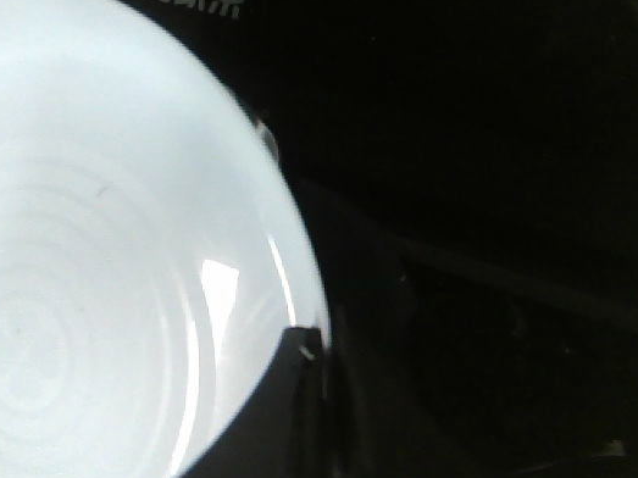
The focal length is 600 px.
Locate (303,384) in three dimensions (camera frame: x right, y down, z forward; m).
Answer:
(-0.002, 0.022, 0.091)

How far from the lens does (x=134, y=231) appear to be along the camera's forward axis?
0.15 meters

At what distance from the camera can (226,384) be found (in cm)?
14.2

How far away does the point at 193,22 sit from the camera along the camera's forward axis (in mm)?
239

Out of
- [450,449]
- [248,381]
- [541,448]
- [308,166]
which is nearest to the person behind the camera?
[450,449]

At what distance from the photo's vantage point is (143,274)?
0.480 feet

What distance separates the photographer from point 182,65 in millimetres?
134

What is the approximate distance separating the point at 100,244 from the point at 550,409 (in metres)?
0.14

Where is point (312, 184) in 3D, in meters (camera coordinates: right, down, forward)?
(-0.002, -0.020, 0.218)

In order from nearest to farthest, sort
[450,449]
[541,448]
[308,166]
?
1. [450,449]
2. [541,448]
3. [308,166]

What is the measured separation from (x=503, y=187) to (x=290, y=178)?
75 millimetres

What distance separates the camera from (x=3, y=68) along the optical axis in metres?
0.15

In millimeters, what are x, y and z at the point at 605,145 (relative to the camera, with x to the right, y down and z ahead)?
(93, -30, 196)

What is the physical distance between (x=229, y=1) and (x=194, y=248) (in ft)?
0.44

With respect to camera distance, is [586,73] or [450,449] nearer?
[450,449]

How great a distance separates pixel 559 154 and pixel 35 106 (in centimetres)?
15.8

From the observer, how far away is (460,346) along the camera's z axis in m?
0.20

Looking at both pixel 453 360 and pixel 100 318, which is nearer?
pixel 100 318

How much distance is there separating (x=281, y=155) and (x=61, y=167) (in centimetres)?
8.9

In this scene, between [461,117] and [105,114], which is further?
[461,117]

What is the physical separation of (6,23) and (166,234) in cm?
6.3

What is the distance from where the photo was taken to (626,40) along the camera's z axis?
0.651 ft

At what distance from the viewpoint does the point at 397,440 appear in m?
0.08
